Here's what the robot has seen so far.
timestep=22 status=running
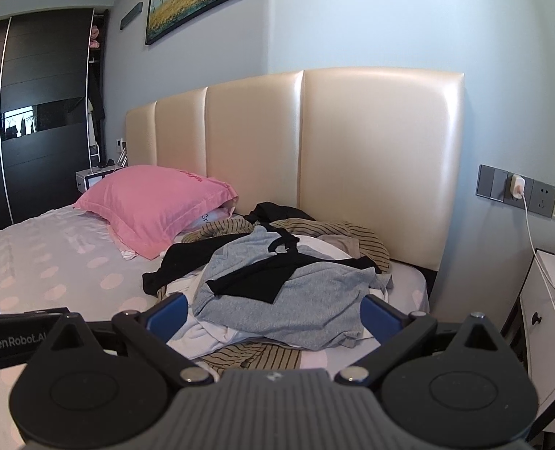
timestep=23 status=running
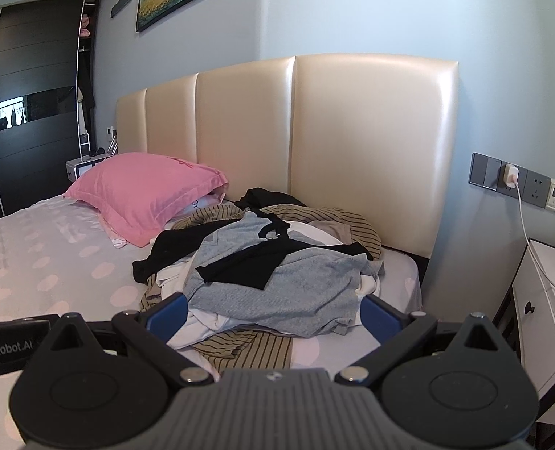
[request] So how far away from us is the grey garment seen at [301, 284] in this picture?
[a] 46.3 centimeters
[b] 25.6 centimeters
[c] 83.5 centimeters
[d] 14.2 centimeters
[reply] a
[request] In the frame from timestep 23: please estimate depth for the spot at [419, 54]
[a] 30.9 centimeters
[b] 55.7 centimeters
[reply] b
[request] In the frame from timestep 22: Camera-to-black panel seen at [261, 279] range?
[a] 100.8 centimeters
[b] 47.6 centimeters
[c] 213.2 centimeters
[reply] b
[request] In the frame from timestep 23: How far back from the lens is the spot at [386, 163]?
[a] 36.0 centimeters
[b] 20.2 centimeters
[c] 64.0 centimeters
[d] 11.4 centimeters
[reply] c
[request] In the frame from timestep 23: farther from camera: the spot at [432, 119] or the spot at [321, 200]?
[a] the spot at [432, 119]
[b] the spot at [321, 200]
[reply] b
